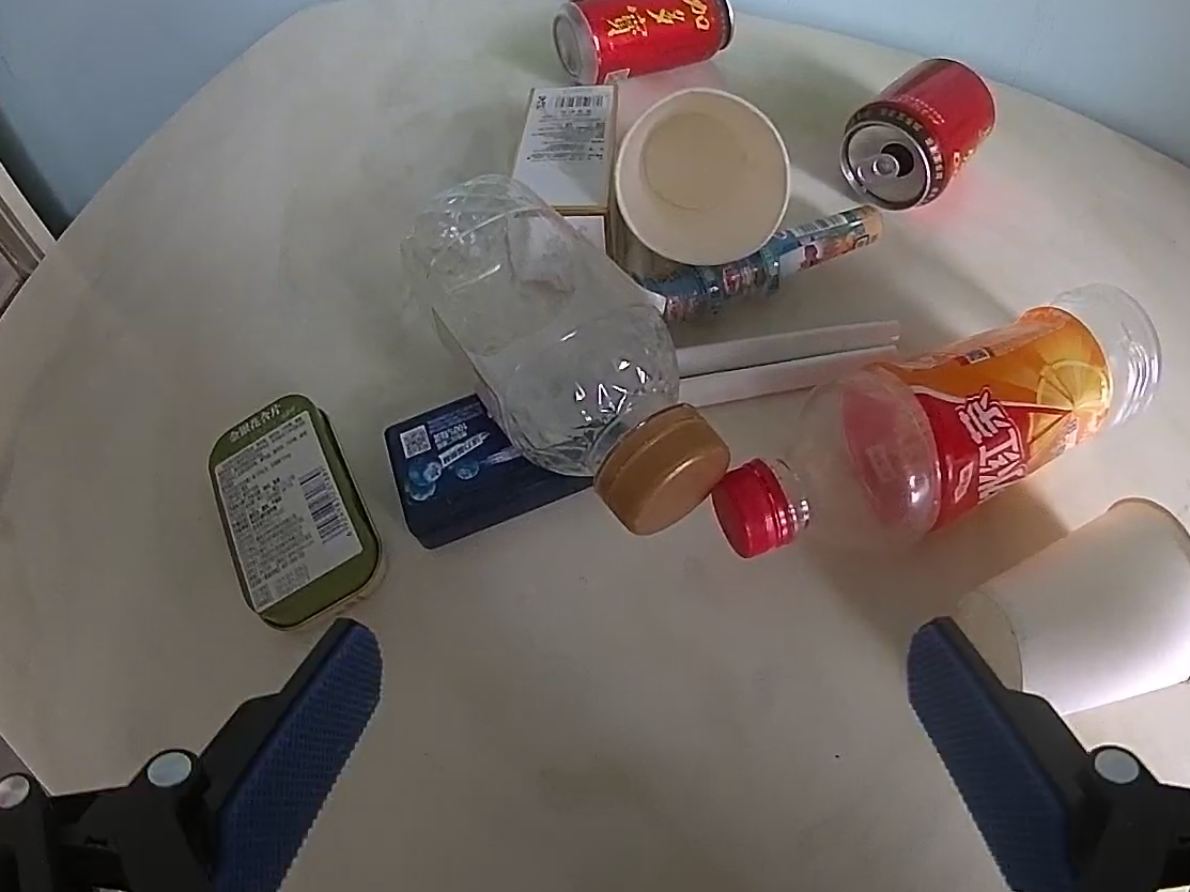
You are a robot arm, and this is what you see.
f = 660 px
(1) Suppose the wrist-camera picture is spun 180 degrees. Of the paper cup or the gold cap near (x=662, y=471), which ends up closer to the image's top? Answer in JSON.
Solution: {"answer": "the gold cap"}
(2) Towing the printed tube and the gold cap near (x=662, y=471) away from the lens together, is the printed tube the trailing one? Answer in JSON.
Solution: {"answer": "no"}
(3) If the left and right halves of the photo were swapped, would the green tin near (x=291, y=523) end up in the right half? Answer in JSON.
Solution: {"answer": "yes"}
